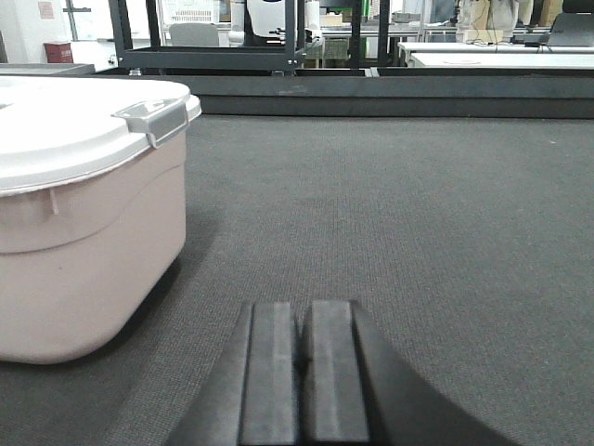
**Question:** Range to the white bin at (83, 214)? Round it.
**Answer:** The depth is 26 cm.

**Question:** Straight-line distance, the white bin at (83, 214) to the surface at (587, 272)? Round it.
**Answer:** Roughly 40 cm.

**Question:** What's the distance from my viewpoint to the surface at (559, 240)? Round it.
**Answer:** About 46 cm from the camera.

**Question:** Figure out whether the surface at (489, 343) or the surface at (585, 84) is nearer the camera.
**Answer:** Pretty sure it's the surface at (489, 343).

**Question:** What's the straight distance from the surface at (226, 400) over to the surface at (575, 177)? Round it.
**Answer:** 67 cm or so.

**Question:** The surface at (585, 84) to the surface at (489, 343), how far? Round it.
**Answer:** About 81 cm.

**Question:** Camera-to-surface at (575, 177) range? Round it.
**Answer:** 62 cm.

